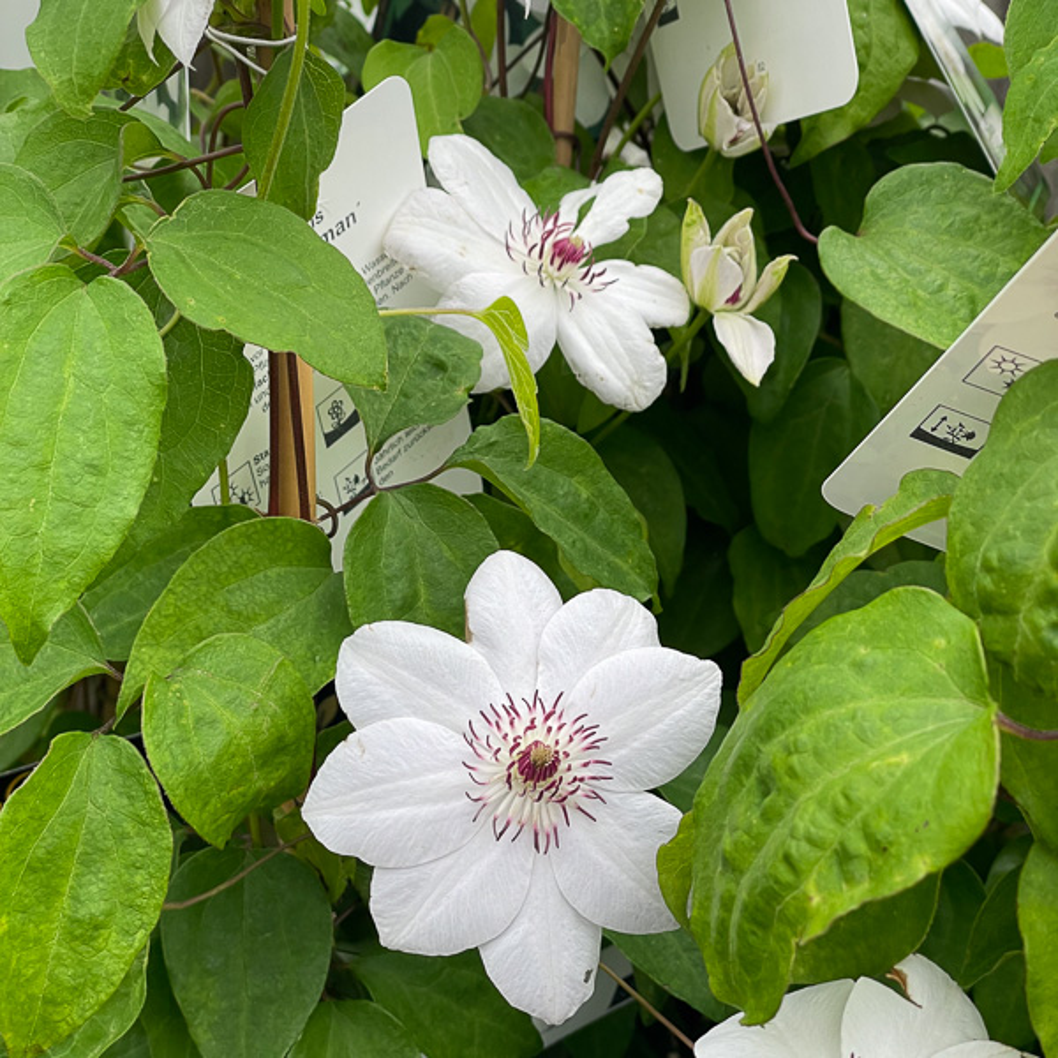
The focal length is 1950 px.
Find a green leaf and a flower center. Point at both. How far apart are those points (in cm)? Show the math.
Green leaf: pixel (840, 785), depth ≈ 43.9 cm
Flower center: pixel (533, 767), depth ≈ 53.8 cm
Gap in the image plane ≈ 6.9 cm
Depth gap = 53.8 − 43.9 = 9.9 cm
Total distance = √(gap in the image plane² + depth gap²) = √(6.9² + 9.9²) = 12.1 cm
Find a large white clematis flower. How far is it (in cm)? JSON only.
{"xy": [515, 778], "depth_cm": 54.1}
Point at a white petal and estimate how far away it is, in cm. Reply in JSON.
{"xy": [394, 794], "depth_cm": 53.5}
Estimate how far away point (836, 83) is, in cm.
67.2
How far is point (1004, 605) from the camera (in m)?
0.461
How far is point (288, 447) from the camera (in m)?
0.605
